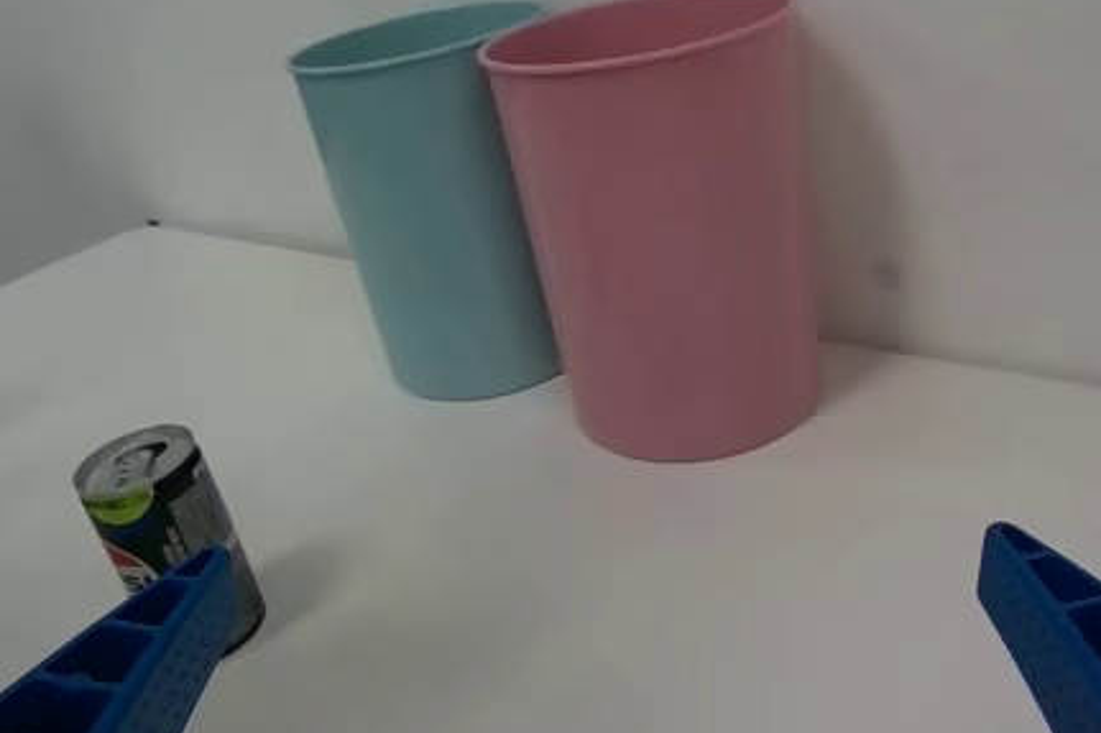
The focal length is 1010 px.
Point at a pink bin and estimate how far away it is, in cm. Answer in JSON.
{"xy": [670, 218], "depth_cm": 48.1}
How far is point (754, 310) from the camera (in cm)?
51.0
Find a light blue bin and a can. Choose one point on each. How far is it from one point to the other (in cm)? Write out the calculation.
Light blue bin: at (443, 200), depth ~ 58.3 cm
Can: at (172, 535), depth ~ 43.3 cm
Gap in the image plane ~ 18.3 cm
Depth gap = 58.3 - 43.3 = 15.0 cm
Straight-line distance = sqrt(gap in the image plane**2 + depth gap**2) = sqrt(18.3**2 + 15.0**2) = 23.7 cm
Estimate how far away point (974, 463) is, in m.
0.495
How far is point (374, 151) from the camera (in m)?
0.573
